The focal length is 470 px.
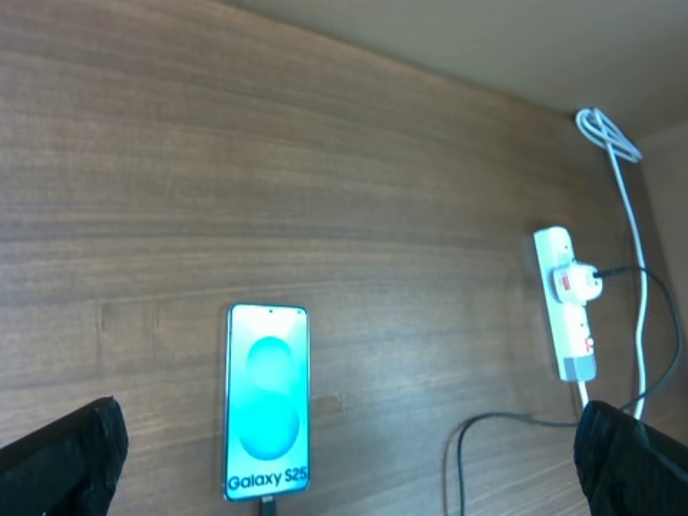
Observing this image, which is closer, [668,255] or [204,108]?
[204,108]

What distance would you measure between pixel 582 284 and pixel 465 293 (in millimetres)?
167

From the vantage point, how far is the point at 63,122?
0.342 metres

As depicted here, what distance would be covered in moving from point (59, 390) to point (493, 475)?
0.419m

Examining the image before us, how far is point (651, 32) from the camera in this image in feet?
1.888

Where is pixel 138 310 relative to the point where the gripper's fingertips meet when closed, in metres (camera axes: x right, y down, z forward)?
(-0.150, 0.004, 0.244)

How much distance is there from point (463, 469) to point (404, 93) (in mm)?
425

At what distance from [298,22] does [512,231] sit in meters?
0.365

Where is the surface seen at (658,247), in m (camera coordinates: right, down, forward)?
(0.593, -0.020, 0.852)

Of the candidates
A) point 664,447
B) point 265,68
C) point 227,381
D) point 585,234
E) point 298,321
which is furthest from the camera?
point 585,234

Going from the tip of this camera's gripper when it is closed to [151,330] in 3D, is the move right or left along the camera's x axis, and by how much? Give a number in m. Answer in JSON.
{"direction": "left", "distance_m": 0.142}

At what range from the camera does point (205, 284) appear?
37.0cm

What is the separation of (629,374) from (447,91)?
19.92 inches

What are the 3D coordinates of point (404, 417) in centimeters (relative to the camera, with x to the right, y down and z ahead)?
(5.9, 15.4, 44.5)

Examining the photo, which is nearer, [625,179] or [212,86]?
[212,86]

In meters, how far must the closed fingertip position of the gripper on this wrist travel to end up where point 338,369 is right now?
0.329

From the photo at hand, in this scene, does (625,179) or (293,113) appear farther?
(625,179)

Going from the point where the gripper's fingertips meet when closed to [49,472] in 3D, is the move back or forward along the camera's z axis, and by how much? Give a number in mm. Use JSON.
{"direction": "back", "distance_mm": 22}

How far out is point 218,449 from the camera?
34.6 centimetres

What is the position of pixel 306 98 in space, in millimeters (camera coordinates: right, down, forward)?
(-38, -161, 470)

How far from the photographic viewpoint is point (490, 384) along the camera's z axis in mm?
520

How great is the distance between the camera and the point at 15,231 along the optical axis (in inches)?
12.20

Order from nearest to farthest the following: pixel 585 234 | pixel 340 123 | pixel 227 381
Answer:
1. pixel 227 381
2. pixel 340 123
3. pixel 585 234

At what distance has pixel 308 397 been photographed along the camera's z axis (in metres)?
0.386

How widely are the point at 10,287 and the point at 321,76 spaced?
13.37 inches

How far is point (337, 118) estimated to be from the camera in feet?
1.598

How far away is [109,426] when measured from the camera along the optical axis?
0.298 feet
